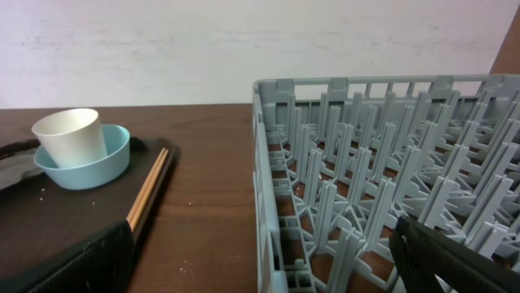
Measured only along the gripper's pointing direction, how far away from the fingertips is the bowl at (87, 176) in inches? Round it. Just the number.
9

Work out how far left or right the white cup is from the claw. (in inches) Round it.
9 left

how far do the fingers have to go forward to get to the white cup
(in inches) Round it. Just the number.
9

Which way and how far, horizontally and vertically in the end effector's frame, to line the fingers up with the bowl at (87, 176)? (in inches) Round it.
9 left, 4 down

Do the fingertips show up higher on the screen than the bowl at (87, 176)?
no

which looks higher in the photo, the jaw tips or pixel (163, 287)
the jaw tips

